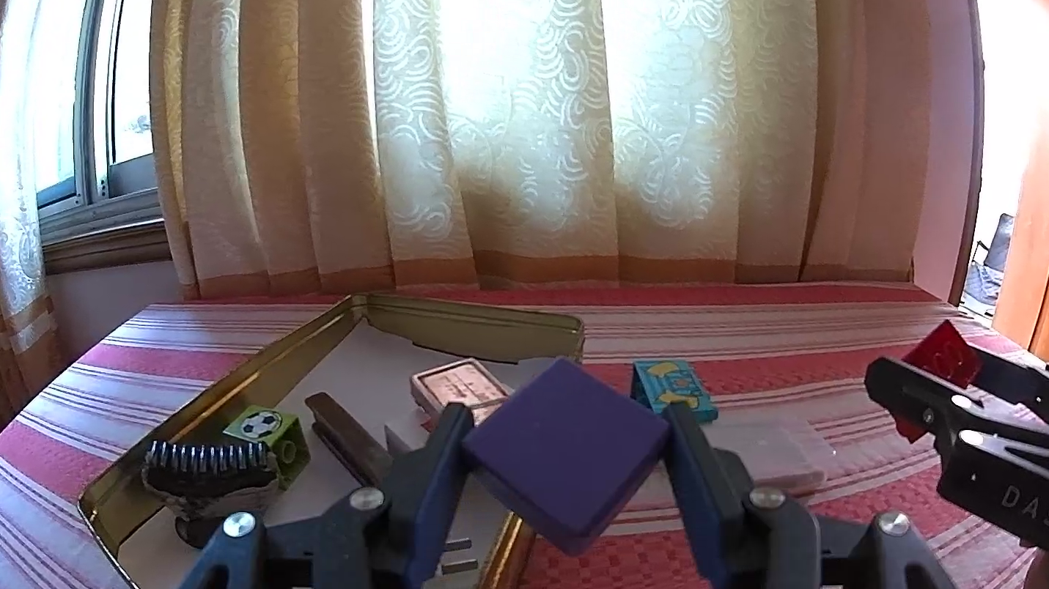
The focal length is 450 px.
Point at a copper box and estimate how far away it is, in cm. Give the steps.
Position in the image: (461, 383)
Edges: (419, 406), (500, 382)
Size in the image = √((500 - 419)² + (406 - 382)²) = 84 px
Actual size ≈ 4.5 cm
Distance from the camera = focal length · actual size / size in the image = 450 · 4.5 / 84 = 24.1 cm
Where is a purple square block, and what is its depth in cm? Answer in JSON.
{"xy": [566, 445], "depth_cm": 10.1}
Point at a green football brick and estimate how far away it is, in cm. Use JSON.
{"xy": [266, 431], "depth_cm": 19.3}
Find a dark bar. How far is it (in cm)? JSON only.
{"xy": [347, 439], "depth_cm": 20.9}
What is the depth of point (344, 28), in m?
0.347
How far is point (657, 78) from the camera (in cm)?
43.3
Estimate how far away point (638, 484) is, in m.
0.099
